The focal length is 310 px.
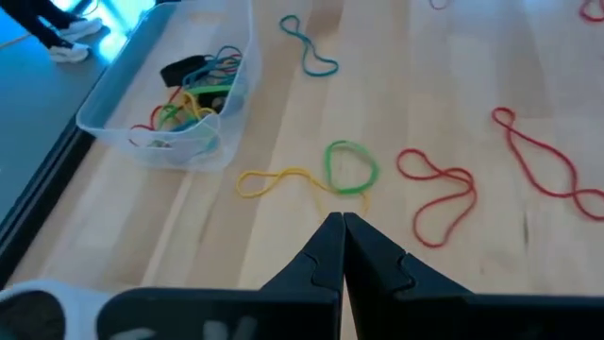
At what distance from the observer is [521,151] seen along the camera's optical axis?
0.956ft

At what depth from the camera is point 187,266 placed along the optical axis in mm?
283

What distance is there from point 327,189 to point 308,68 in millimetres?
176

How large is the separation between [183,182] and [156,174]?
39mm

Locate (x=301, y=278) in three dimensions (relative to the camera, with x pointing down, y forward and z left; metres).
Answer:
(0.021, 0.061, 0.001)

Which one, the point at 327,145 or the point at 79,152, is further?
the point at 79,152

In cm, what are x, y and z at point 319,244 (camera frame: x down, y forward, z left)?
(1.8, 7.8, -0.4)

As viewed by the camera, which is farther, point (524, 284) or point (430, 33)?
point (430, 33)

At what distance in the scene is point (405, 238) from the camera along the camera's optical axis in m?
0.27

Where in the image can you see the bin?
(104, 127)

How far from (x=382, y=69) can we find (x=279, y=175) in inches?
7.27

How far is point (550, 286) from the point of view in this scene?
0.761ft

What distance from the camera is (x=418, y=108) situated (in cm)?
33.4

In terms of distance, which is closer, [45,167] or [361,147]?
[361,147]

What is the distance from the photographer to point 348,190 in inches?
11.70

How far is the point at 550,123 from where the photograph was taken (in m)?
0.30

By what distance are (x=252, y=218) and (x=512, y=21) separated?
1.315 feet

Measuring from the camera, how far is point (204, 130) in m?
0.28
